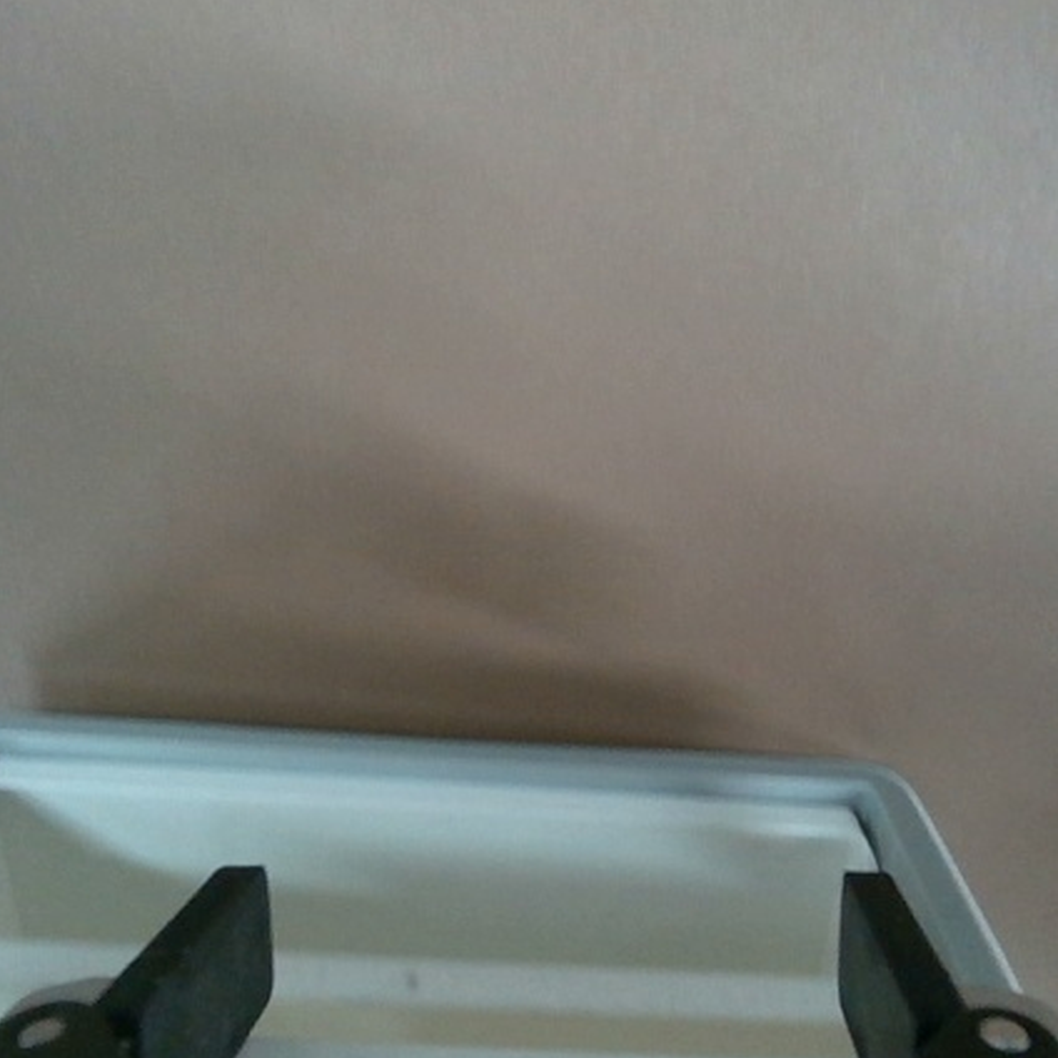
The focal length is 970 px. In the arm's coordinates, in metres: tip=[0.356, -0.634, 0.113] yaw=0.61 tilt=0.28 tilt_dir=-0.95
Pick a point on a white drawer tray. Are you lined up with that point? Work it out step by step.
White drawer tray: pixel (435, 799)
Spot straight below the gripper: (577, 623)
Error right in the picture ≈ -0.041 m
Error up in the picture ≈ -0.043 m
Picture right, in the arm's axes = (cos(yaw), sin(yaw)) = (cos(0.61), sin(0.61)) = (0.820, 0.573)
Picture up, in the arm's axes = (-sin(yaw), cos(yaw)) = (-0.573, 0.820)
Move = error right * picture right + error up * picture up = -0.041 * (0.820, 0.573) + (-0.043) * (-0.573, 0.820) = (-0.009, -0.059) m
Goal = tip + move = (0.356, -0.634) + (-0.009, -0.059) = (0.347, -0.693) m
Length of the move = sqrt((-0.009)^2 + (-0.059)^2) = 0.060 m
Lined up (within 0.02 m)? 0.060 >= 0.02, so no
